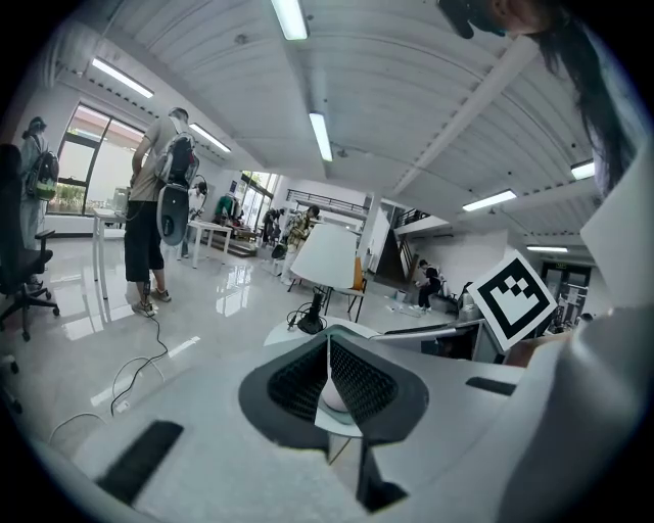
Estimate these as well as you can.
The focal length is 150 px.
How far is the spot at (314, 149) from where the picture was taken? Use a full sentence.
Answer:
The distance between the lens and the spot at (314, 149) is 278 cm.
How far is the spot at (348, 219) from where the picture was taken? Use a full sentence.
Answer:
The distance between the lens and the spot at (348, 219) is 369 cm.
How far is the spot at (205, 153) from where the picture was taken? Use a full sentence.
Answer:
The distance between the lens and the spot at (205, 153) is 308 cm.
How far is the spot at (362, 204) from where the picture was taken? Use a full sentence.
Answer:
The distance between the lens and the spot at (362, 204) is 413 cm.
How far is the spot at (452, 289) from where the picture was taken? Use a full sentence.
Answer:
The distance between the lens and the spot at (452, 289) is 398 cm.
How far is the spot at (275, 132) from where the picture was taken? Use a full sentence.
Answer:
The distance between the lens and the spot at (275, 132) is 237 cm.
